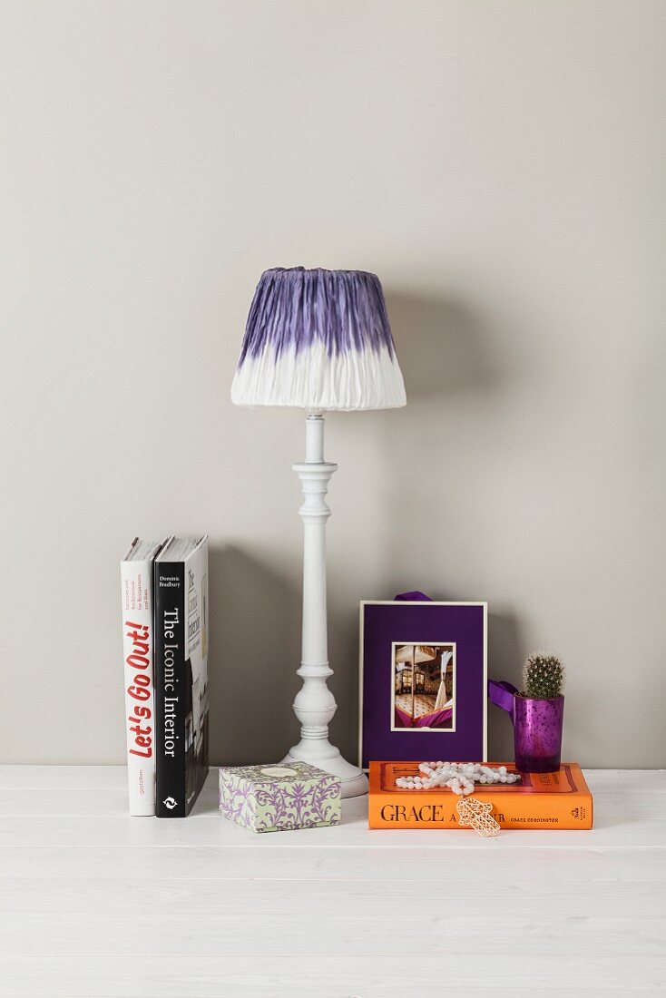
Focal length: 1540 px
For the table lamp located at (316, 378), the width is 0.18 metres.
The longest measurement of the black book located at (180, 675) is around 0.30 metres.
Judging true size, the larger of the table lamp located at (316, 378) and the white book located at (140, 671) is the table lamp.
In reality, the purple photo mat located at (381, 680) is 0.15 metres wide.
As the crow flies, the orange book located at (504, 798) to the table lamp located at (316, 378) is 0.49 metres.
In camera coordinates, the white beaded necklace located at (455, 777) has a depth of 1.69 metres.
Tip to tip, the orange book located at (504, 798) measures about 0.24 metres.
